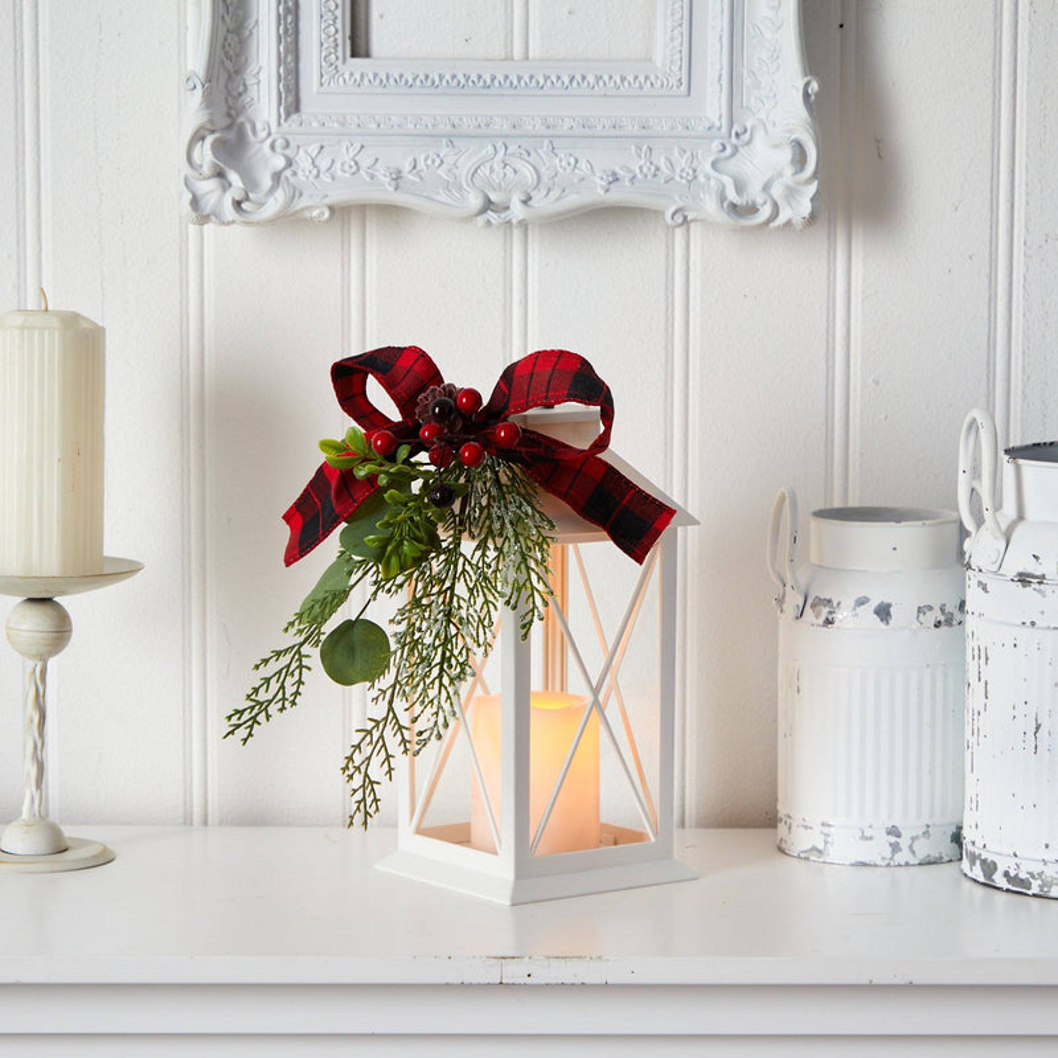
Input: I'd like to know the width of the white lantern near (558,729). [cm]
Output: Probably around 12.4 cm.
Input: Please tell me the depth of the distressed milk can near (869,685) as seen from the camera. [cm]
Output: It's about 125.0 cm away.
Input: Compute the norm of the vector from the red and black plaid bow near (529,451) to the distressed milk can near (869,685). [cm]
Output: About 24.8 cm, straight-line.
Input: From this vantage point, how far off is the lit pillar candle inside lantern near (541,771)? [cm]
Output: Approximately 122.8 cm.
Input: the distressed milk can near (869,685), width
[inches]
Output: I'd put it at 4.2 in.
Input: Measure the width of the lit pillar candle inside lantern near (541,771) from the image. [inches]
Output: My estimate is 2.9 in.
